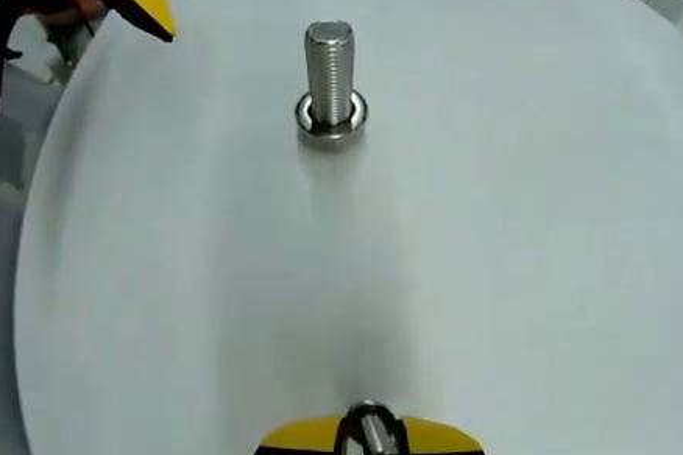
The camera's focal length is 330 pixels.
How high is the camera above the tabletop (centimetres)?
~14.4 cm

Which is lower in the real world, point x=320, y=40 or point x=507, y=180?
point x=507, y=180

